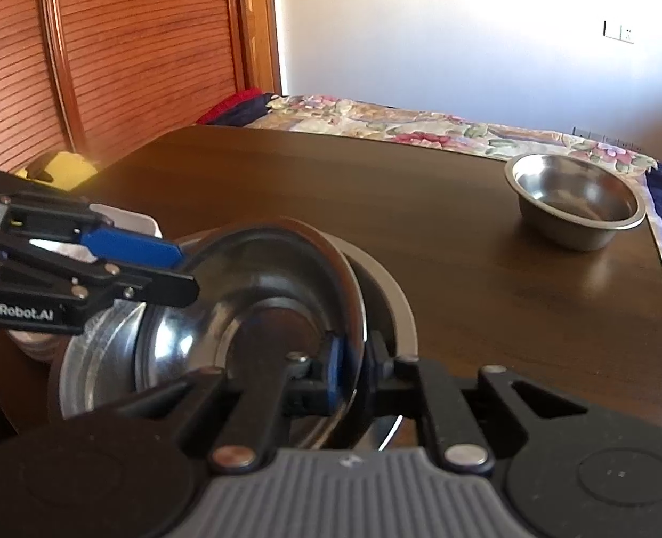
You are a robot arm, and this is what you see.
[request] What distance separates the spot at (452, 156) from the camera in centimeters?
[reply] Roughly 37.9 cm.
[request] How far does the camera sit from the spot at (165, 435) in centimeters?
[reply] Roughly 6.4 cm.
[request] I want to know how far the spot at (487, 80) is from the camera. Report lengths in centimeters.
[reply] Roughly 162.4 cm.
[request] When you look at this photo, can you tell me which of the two, the spot at (81, 38) or the spot at (324, 46), is positioned farther away from the camera that took it?
[reply] The spot at (324, 46).
[request] Quick one: depth of the spot at (139, 441) in centimeters?
[reply] Roughly 6.1 cm.
[request] What's the range from the camera to the spot at (563, 363) in centimeters?
[reply] Roughly 18.2 cm.
[request] Please give distance of the spot at (452, 156) from the spot at (165, 435). Report lengths in centimeters.
[reply] Roughly 38.2 cm.
